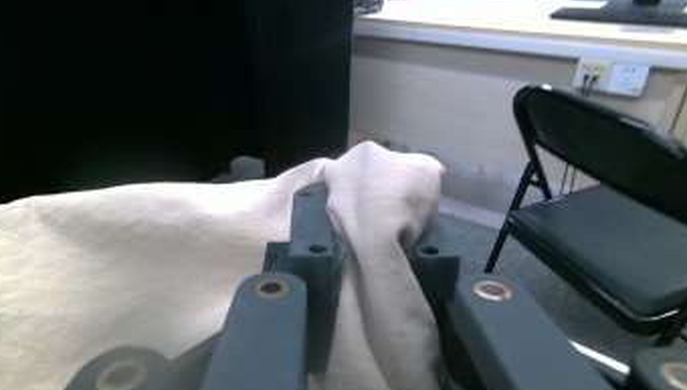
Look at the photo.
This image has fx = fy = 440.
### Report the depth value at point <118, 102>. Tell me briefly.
Around 119 cm.

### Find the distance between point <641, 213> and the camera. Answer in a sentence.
The depth is 107 cm.

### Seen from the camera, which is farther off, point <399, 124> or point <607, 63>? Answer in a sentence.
Point <399, 124> is farther.

